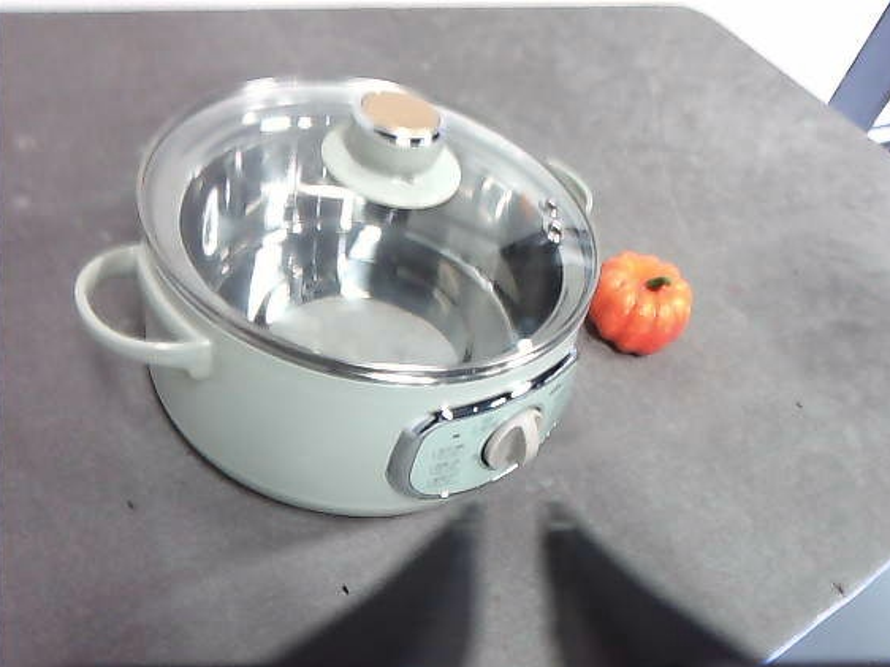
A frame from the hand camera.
(1) If a list named the knob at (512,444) as the bulky one and the lid as the compact one, would the list contain an error?
Solution: yes
(2) Which would you need a bigger bag to carry, the knob or the lid?
Solution: the lid
(3) In the image, which direction should the lid be nudged to increase its distance from the orange pumpkin, right or left?
Solution: left
(4) Suppose the picture is shown in a mirror. Does the orange pumpkin then appear on the left?
Solution: yes
(5) Starting at the knob and applying the offset to the lid twice, on which side of the lid do you land, right or left?
Solution: left
(6) Were both items moved onto the same ray from the camera without changing their distances, which would be the occluder, the knob or the orange pumpkin?
Solution: the knob
